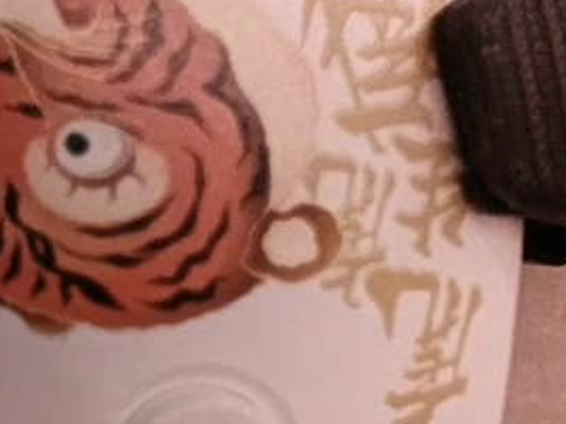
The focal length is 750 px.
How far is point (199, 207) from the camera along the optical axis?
49 mm

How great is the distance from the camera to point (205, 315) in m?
0.049

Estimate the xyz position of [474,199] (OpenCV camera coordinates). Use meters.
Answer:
(0.015, -0.001, 0.056)

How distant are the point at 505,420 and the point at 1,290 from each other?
458mm

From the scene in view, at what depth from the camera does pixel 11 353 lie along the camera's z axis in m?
0.045

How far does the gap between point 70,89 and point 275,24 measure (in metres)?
0.015

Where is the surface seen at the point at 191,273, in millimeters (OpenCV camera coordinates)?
(-6, 4, 49)

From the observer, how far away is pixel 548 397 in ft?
1.552

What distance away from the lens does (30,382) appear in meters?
0.046

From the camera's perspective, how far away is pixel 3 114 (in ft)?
0.146

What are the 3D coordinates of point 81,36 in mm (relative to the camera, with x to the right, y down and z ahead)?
(-13, -11, 46)

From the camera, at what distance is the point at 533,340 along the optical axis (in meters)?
0.515

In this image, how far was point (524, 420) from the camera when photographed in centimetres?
45.6

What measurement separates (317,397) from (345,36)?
0.083 ft

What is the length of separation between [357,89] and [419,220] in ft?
0.034

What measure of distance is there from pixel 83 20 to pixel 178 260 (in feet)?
0.055

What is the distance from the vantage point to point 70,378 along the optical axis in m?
0.046
